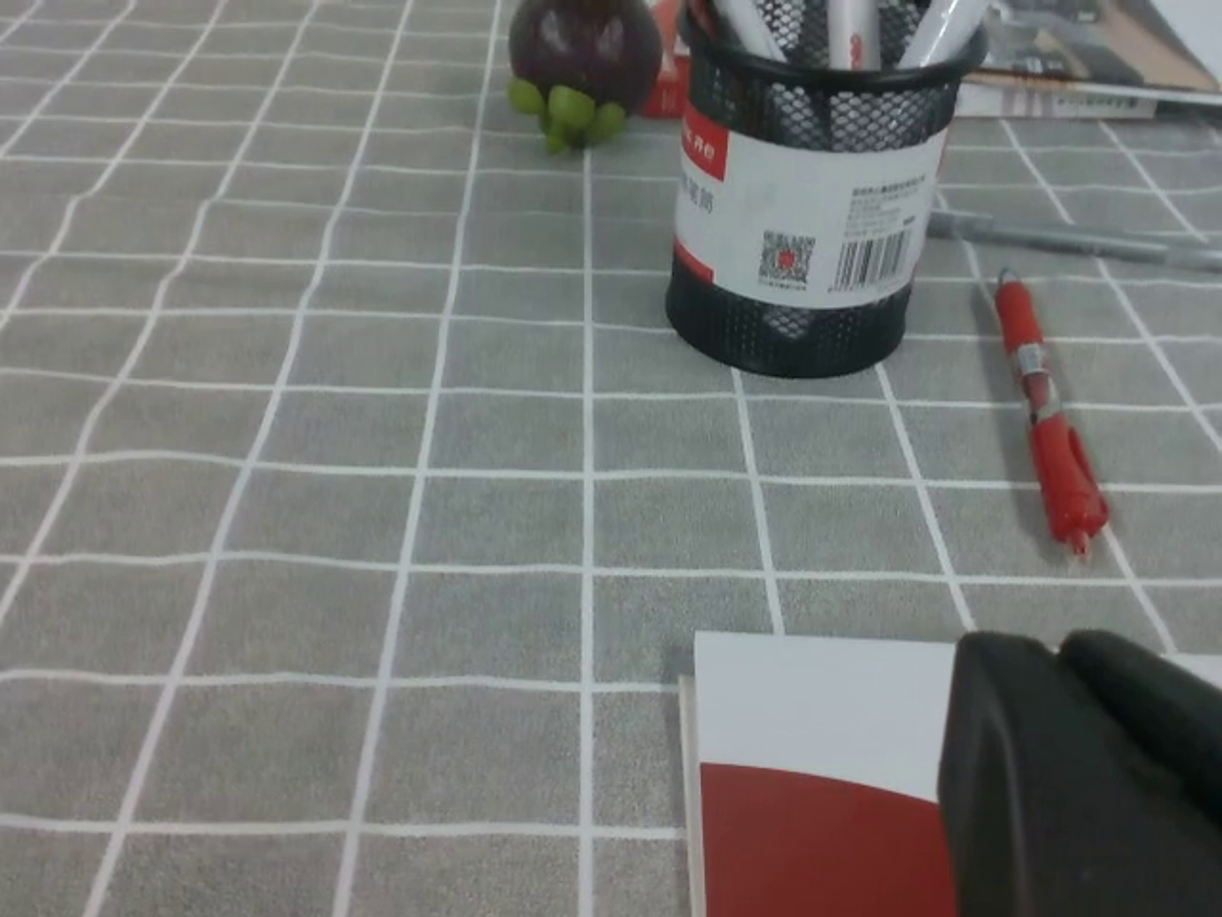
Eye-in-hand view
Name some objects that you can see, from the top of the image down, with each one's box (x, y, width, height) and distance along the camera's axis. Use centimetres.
1. black mesh pen holder: [666, 0, 321, 378]; 32.0 cm
2. magazine: [970, 0, 252, 105]; 55.1 cm
3. purple mangosteen: [508, 0, 155, 153]; 48.3 cm
4. gray metal rod: [928, 210, 294, 63]; 44.7 cm
5. red pen: [995, 269, 114, 287]; 31.7 cm
6. red and white book: [680, 632, 275, 285]; 25.7 cm

